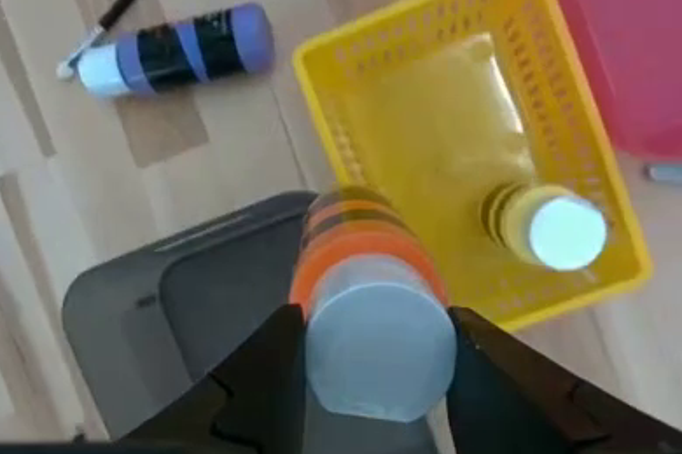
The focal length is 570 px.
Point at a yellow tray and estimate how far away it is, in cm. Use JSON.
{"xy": [445, 82], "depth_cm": 30.0}
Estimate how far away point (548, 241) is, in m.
0.205
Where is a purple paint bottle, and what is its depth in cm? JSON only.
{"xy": [214, 46], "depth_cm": 28.4}
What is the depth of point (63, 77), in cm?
32.6
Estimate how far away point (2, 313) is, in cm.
34.7
